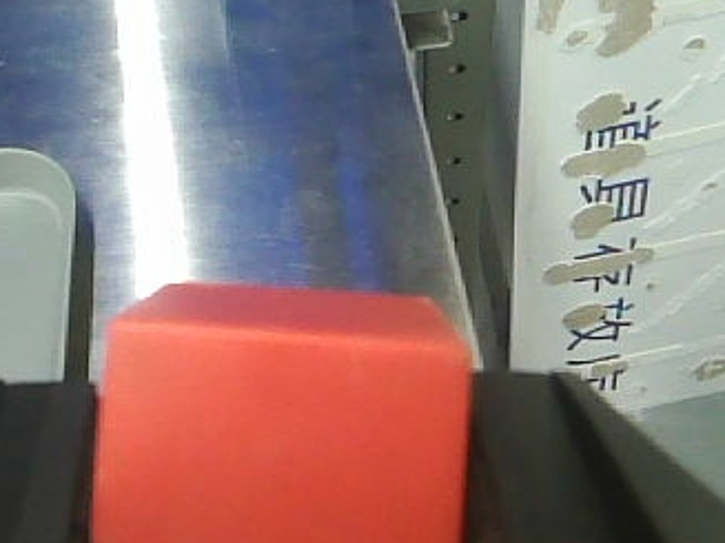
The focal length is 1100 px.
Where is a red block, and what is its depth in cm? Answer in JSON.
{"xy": [282, 428], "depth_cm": 9.7}
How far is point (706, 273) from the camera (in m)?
1.048
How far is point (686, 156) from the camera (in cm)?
93.7
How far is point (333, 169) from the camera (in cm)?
42.4
